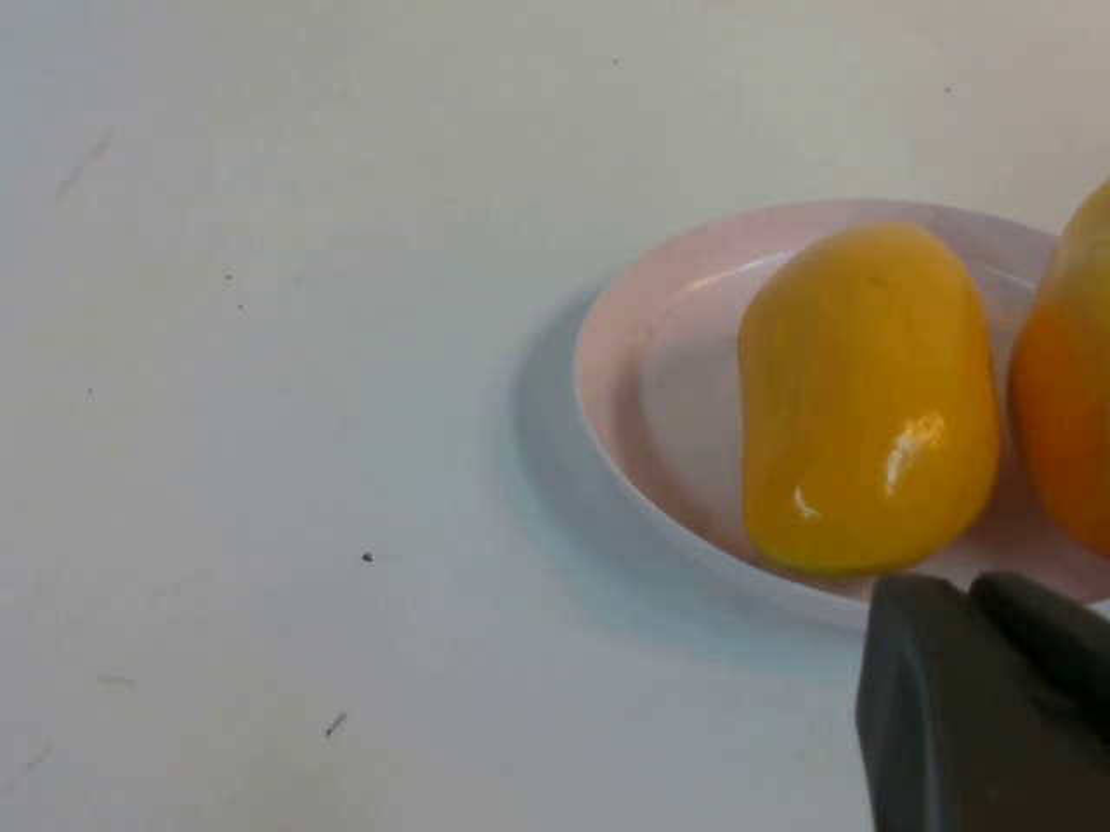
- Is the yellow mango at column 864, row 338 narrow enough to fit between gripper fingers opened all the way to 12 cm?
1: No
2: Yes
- 2
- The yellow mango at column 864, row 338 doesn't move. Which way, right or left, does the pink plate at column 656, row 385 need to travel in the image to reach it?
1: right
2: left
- 1
